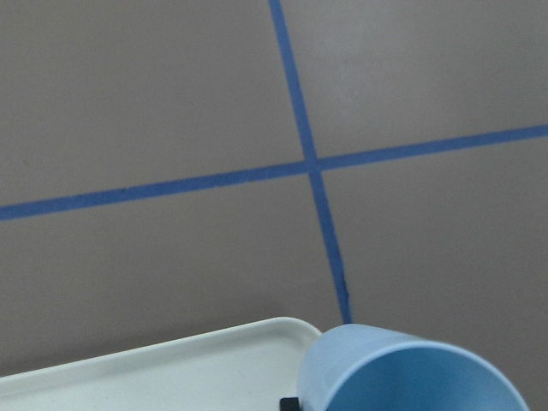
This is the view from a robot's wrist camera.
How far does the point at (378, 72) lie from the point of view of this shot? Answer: Around 12.9 inches.
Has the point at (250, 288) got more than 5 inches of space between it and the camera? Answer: yes
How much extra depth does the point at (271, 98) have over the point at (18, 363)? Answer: About 2.9 inches.
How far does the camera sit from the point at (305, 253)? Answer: Approximately 10.9 inches.
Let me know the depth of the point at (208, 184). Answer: The camera is 11.1 inches from the point at (208, 184).
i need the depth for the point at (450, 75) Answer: Roughly 13.2 inches from the viewpoint.
